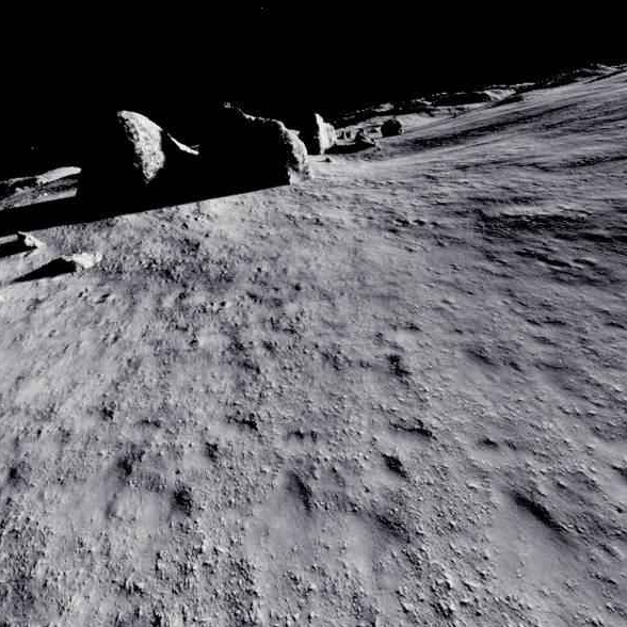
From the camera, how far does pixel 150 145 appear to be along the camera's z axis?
86.8ft

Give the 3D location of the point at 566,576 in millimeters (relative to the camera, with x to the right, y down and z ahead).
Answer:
(3699, 3825, 4984)

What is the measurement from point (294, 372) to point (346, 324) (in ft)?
9.12

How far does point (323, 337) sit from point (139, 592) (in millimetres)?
7474

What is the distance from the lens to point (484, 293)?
1196cm

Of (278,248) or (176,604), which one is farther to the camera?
(278,248)

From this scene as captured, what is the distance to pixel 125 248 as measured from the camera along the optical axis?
20.7 m

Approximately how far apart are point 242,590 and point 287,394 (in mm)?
4377

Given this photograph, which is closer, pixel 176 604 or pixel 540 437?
pixel 176 604

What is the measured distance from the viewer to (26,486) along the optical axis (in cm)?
778

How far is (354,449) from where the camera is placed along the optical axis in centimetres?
746

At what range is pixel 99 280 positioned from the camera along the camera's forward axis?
56.7 feet

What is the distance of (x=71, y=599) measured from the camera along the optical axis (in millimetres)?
5769

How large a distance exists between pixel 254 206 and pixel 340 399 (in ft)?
71.3

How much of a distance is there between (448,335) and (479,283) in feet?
11.8

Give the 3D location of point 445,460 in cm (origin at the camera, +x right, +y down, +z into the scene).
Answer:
(266, 294, 689)

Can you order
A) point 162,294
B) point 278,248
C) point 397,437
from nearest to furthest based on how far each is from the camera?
1. point 397,437
2. point 162,294
3. point 278,248

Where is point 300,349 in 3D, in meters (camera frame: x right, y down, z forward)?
(-0.42, 1.13, 11.00)

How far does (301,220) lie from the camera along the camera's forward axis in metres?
22.9

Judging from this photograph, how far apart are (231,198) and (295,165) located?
8089mm

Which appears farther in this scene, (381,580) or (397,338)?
(397,338)

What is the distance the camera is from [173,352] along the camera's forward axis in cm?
1173

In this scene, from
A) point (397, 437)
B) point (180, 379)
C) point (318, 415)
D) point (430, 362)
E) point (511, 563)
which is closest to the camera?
point (511, 563)
